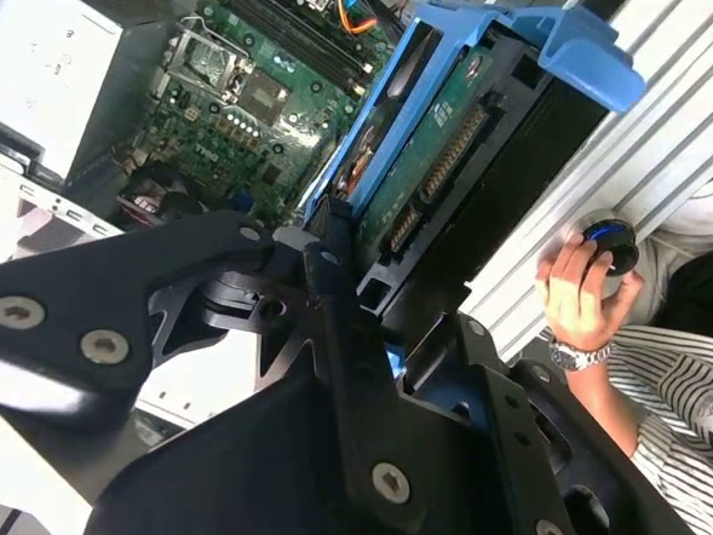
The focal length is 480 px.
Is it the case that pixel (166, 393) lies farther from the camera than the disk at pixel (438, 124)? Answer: Yes.
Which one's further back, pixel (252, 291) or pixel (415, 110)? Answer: pixel (415, 110)
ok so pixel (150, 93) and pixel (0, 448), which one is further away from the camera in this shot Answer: pixel (150, 93)
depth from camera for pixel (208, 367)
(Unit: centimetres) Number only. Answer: 68.8
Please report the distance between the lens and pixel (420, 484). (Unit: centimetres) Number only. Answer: 6.6
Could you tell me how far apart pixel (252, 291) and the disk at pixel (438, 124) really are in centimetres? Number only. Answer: 6.6
